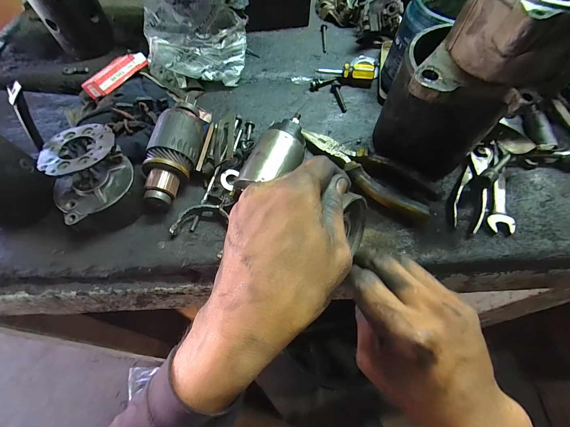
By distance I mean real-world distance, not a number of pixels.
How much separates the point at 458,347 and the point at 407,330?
0.103 ft

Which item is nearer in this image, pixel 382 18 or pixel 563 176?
pixel 563 176

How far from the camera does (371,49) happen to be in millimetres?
441

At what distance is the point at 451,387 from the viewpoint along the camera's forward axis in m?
0.16

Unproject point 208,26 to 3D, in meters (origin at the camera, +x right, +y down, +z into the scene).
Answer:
(-0.108, -0.264, 0.394)

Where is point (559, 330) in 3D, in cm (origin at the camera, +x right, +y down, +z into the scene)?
(93.6, 39.8, 95.2)

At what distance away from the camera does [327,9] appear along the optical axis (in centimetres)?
47.3

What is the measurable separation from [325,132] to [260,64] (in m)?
0.16

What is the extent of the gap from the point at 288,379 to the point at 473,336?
0.99m

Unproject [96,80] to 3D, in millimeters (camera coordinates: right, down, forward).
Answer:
(-231, -163, 342)

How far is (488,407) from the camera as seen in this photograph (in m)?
0.17

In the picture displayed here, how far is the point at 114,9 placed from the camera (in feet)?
1.59

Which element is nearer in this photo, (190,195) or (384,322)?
(384,322)

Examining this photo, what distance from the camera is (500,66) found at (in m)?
0.21

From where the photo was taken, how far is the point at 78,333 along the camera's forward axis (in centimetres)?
45.1

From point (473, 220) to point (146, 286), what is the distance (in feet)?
1.16

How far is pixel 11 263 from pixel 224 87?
324mm

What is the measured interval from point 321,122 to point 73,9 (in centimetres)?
36.4

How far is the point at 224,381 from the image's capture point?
0.459 ft

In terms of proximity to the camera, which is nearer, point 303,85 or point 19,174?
point 19,174

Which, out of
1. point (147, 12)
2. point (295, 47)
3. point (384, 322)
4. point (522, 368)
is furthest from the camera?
point (522, 368)

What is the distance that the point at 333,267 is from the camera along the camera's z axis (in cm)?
15.9

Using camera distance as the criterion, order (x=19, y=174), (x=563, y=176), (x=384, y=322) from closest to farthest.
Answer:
(x=384, y=322) → (x=19, y=174) → (x=563, y=176)
